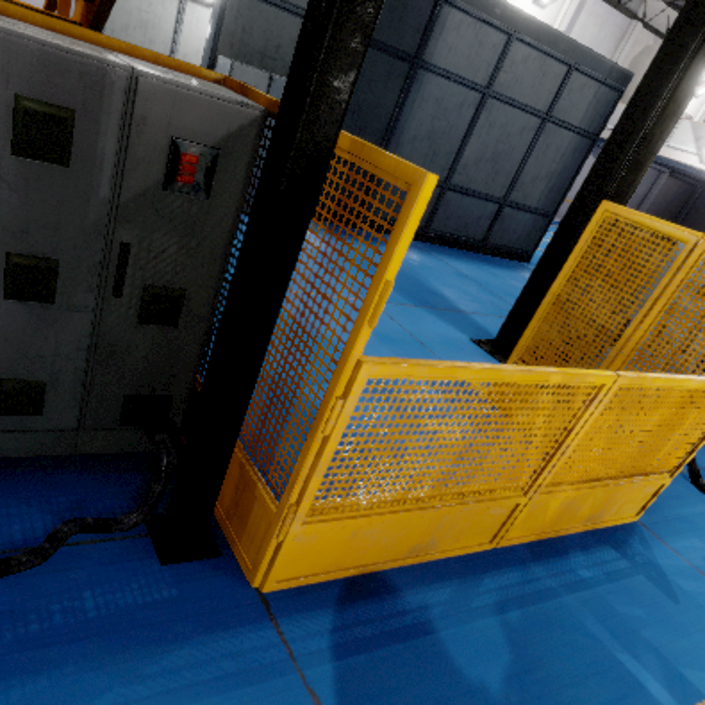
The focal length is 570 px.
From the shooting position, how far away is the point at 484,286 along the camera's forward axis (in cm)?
1222

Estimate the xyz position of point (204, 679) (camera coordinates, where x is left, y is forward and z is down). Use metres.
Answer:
(0.69, 2.41, 1.52)

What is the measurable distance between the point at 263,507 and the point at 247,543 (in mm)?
333

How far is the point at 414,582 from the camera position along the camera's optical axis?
358cm

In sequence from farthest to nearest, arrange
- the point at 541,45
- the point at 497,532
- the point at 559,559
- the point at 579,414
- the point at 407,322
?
the point at 541,45 > the point at 407,322 > the point at 559,559 > the point at 497,532 > the point at 579,414

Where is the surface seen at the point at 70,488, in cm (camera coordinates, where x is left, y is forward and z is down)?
(168, 312, 81)

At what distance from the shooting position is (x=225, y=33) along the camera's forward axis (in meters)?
9.68

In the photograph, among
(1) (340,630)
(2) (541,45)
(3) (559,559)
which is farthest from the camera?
(2) (541,45)

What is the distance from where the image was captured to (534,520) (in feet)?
14.4

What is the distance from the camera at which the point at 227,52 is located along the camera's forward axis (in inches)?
387

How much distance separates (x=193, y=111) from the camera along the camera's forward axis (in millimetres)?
2810

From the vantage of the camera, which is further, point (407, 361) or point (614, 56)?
point (614, 56)

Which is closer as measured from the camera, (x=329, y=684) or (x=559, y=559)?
(x=329, y=684)

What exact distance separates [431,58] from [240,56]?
391 cm

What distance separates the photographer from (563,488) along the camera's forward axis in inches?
170

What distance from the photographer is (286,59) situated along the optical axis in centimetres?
1044

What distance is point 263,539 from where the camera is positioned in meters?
2.98

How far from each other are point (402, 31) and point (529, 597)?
10.5 meters

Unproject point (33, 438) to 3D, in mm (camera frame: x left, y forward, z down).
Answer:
(1930, 3165, 513)

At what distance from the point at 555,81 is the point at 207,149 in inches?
513

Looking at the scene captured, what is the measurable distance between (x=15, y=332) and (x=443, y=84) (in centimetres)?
1141

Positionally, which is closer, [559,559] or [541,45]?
[559,559]

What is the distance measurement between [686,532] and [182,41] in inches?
656
